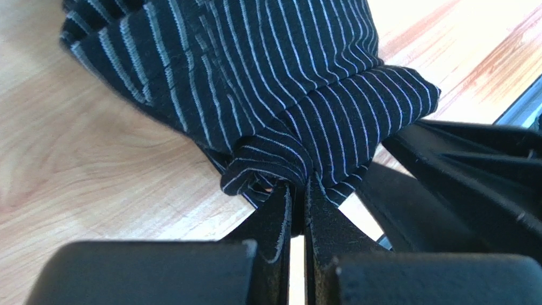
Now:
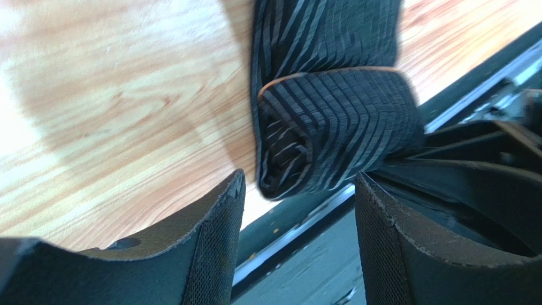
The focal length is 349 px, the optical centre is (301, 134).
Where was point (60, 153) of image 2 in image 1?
out of view
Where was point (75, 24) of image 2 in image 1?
out of view
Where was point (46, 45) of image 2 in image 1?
out of view
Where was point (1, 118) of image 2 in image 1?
out of view
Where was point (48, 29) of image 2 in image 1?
out of view
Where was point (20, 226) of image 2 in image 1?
out of view
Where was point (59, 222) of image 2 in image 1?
out of view
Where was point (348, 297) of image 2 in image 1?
out of view
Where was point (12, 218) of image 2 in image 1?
out of view
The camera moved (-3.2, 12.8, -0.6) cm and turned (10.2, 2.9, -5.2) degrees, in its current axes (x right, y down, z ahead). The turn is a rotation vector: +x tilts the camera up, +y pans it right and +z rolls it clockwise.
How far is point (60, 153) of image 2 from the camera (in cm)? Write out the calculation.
Match in image 1: out of view, so can't triangulate
Depth: about 12.5 cm
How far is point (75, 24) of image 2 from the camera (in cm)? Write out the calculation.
Match in image 1: out of view, so can't triangulate
Depth: about 11.7 cm
